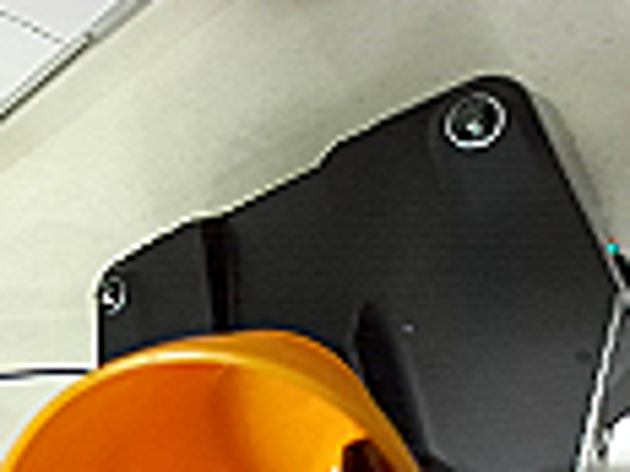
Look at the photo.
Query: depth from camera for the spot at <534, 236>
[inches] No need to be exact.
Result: It's about 17 inches away.
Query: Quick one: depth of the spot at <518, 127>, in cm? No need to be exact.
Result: About 45 centimeters from the camera.
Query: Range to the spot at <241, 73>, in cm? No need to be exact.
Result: The spot at <241, 73> sits about 102 centimeters away.
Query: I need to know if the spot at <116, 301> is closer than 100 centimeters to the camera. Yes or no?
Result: yes
